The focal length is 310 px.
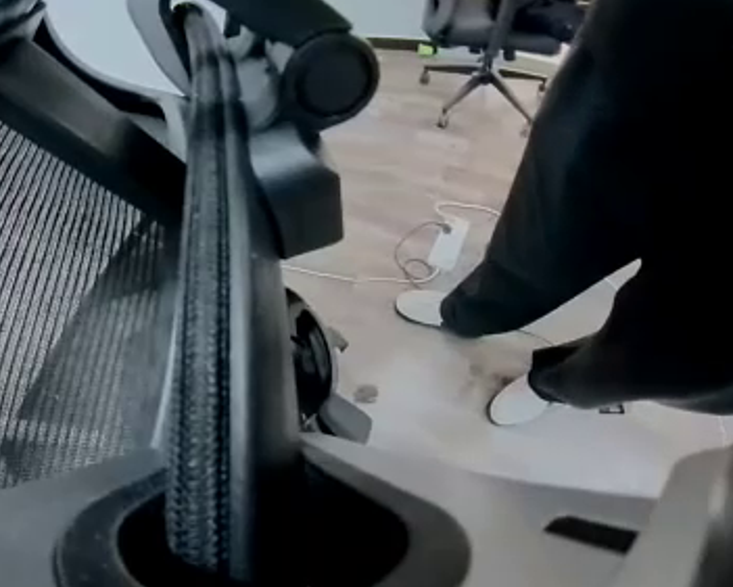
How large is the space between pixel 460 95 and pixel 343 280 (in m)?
1.138

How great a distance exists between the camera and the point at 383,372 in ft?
3.783

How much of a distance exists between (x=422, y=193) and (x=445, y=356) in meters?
0.716

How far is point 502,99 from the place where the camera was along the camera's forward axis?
1624mm

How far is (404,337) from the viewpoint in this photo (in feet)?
3.920

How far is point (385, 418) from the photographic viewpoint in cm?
108.9

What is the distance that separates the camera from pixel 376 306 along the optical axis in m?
1.256

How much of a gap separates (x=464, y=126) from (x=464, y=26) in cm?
49.5

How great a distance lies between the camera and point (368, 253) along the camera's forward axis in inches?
52.88

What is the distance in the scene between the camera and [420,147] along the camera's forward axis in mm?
1544

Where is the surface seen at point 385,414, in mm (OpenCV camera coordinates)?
(78, 419, 1094)

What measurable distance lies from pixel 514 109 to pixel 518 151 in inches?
12.87

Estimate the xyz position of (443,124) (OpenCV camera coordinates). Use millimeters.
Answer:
(431, -850, 1569)

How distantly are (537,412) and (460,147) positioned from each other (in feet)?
3.866

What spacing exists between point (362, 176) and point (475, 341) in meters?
0.910

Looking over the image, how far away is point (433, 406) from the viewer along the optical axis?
1.093m

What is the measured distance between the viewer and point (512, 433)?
103.5 centimetres

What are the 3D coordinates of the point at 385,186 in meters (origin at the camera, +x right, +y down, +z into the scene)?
(0.101, -0.493, 1.474)
